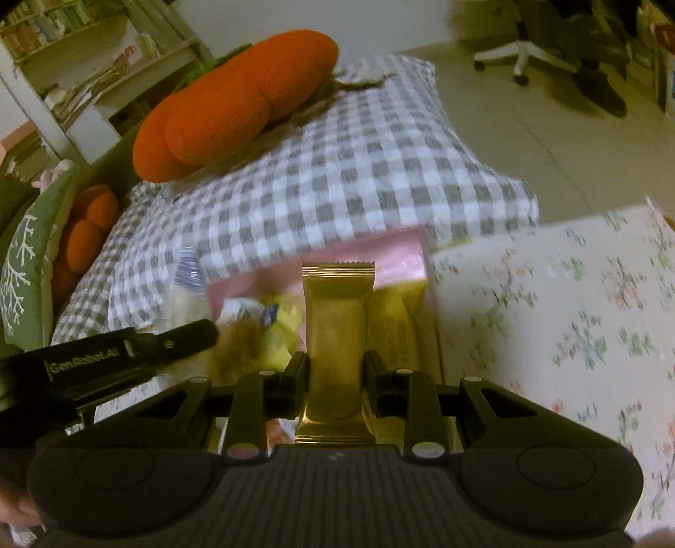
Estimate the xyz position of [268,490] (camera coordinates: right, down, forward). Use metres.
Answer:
(-0.011, 0.035, 0.045)

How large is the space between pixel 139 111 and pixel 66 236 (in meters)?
1.307

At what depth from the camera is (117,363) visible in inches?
4.08

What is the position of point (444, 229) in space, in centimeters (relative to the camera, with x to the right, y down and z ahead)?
(10.3, -5.3, 27.7)

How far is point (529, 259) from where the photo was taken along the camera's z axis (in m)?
0.240

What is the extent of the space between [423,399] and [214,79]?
435 millimetres

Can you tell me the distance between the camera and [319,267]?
0.141 metres

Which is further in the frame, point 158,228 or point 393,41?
point 393,41

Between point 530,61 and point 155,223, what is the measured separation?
1850 mm

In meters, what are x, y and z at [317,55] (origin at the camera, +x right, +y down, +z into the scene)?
(-0.022, -0.320, 0.347)

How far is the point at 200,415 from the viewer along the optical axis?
73 millimetres

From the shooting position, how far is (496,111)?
976mm

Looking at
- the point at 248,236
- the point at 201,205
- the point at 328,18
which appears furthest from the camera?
the point at 328,18

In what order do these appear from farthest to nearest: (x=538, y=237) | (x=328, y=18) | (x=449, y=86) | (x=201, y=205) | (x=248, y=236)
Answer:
(x=328, y=18)
(x=449, y=86)
(x=201, y=205)
(x=248, y=236)
(x=538, y=237)

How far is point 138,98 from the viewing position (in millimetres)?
1277

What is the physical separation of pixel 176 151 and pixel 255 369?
0.983 feet

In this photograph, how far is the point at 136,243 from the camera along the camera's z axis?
426mm

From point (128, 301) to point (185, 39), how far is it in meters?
1.962

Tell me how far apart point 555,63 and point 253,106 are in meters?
1.553

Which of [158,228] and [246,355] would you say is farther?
[158,228]

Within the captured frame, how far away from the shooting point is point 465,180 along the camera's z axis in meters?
0.268

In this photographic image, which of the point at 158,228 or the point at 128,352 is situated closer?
the point at 128,352

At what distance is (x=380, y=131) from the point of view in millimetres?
318
